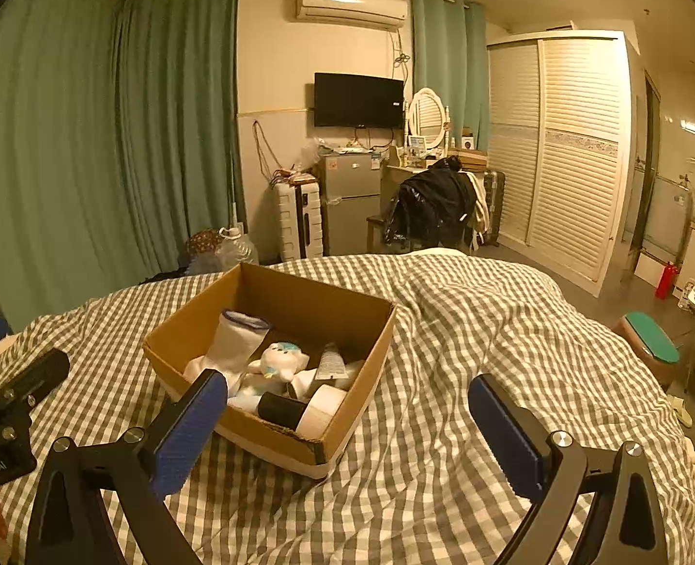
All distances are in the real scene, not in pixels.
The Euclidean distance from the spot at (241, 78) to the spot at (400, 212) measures 1.61m.
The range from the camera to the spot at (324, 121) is 2.05m.
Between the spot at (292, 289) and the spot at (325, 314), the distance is 0.06m.
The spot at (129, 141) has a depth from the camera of 1.59m.
